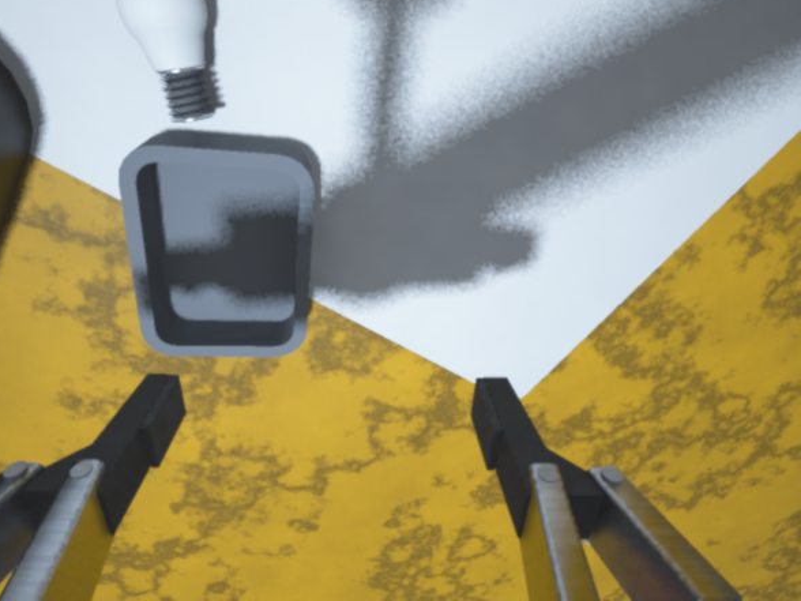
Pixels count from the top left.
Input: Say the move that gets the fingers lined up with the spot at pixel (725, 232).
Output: right 202 mm and up 14 mm
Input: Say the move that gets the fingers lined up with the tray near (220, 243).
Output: left 52 mm and up 22 mm
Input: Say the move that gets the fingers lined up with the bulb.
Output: left 50 mm and up 104 mm
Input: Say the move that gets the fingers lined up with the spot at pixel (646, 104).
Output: right 136 mm and up 78 mm
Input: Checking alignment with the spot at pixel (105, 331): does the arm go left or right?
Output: left
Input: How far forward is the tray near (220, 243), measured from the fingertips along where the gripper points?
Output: around 74 mm
